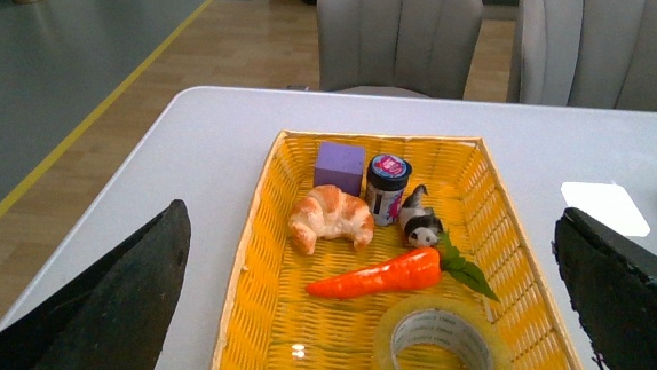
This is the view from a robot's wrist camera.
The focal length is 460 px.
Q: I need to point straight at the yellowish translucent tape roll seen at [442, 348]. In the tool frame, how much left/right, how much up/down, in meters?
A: 0.100 m right / 0.325 m down
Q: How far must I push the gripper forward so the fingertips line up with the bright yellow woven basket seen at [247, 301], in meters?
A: About 0.197 m
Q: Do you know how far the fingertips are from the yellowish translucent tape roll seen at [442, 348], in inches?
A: About 15.2 in
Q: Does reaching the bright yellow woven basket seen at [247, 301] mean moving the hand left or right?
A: Left
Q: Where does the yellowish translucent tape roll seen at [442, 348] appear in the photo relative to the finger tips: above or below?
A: Below
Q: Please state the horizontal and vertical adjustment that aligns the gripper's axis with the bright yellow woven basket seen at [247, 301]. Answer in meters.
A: 0.080 m left / 0.272 m down
